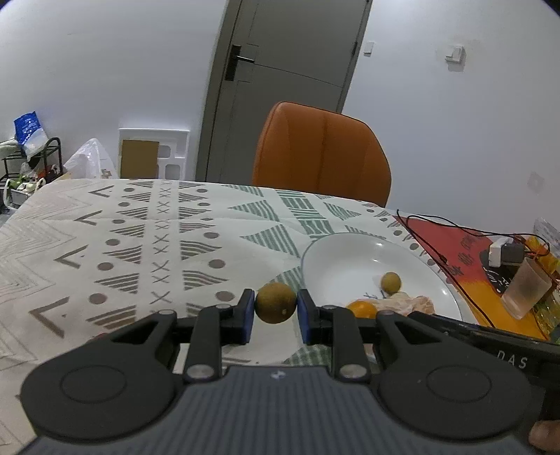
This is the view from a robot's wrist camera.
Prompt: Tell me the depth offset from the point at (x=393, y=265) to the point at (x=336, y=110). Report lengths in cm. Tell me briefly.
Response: Approximately 127.2 centimeters.

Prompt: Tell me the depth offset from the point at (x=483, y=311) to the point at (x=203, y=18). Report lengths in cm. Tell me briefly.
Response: Approximately 74.8 centimeters.

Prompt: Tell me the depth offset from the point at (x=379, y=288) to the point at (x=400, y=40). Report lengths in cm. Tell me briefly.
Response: Approximately 69.1 centimeters.

